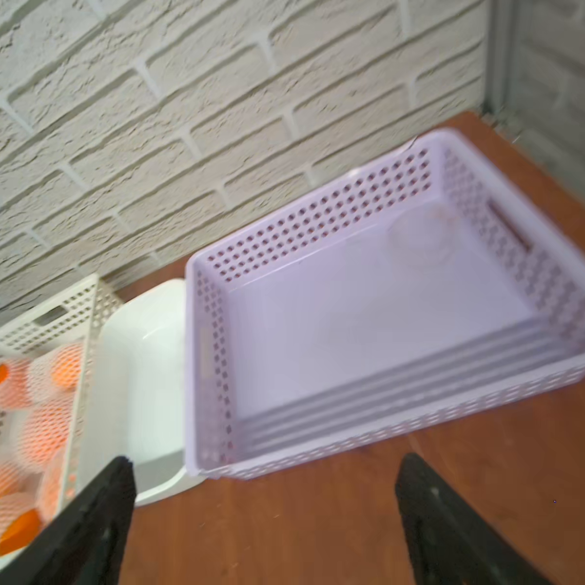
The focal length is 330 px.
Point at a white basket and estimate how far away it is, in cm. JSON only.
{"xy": [70, 318], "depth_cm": 56.0}
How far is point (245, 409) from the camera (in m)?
0.375
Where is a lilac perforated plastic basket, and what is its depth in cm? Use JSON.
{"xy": [405, 303], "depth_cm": 35.7}
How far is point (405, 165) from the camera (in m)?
0.376
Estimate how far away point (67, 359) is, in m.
0.496
